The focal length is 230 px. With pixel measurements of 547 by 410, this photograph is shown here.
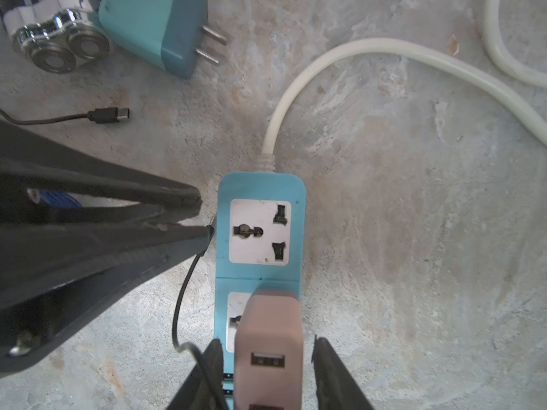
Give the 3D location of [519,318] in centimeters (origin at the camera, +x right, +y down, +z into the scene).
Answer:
(17.2, 7.4, 16.1)

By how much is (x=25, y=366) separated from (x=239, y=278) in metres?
0.083

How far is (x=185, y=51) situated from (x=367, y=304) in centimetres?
18.8

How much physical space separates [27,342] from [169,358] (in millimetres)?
110

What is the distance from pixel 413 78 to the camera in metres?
0.158

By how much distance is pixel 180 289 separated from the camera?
0.159 m

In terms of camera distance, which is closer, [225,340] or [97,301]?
[97,301]

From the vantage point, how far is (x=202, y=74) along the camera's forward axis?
157mm

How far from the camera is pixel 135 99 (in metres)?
0.157

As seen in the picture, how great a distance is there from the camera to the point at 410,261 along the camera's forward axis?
16.0 cm

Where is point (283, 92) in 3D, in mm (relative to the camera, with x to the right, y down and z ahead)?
(6, -69, 158)

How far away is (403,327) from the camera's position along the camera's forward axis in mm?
161

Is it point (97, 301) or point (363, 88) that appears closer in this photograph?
point (97, 301)

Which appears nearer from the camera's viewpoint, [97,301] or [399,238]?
[97,301]

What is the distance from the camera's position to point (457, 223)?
0.525ft

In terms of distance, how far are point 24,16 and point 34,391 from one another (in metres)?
0.231

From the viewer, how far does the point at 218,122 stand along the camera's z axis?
158 mm

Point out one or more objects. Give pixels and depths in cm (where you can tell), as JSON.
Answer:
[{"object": "grey marbled counter", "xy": [447, 248], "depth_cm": 16.0}, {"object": "dusty-pink USB charger block", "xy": [269, 326], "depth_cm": 8.4}, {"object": "thin black cable", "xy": [179, 301]}, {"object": "loose teal plug adapter", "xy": [159, 31], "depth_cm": 12.6}, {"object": "thick white cord", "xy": [393, 50]}, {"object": "teal plastic power strip", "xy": [260, 188], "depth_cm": 12.0}]
